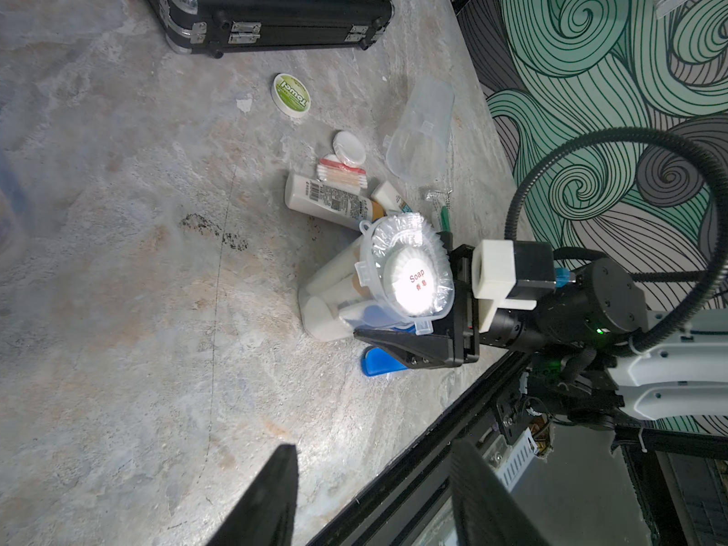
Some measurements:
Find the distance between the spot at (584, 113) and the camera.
Roughly 61.6cm from the viewpoint.
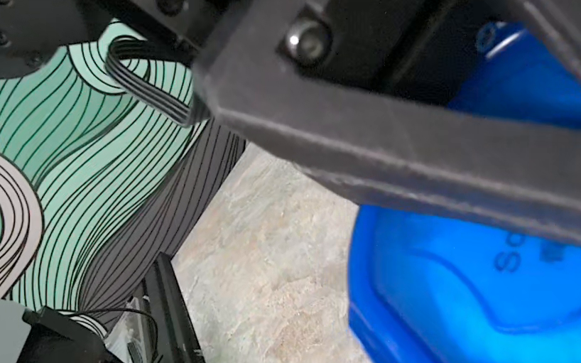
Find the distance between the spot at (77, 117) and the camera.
Roughly 61.8cm from the viewpoint.
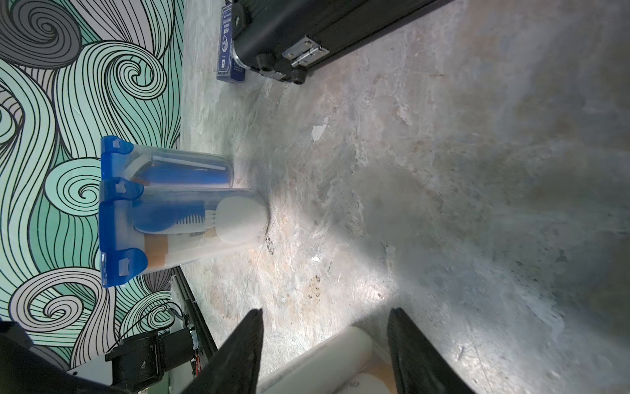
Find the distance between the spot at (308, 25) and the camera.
Roughly 14.9cm from the viewpoint.
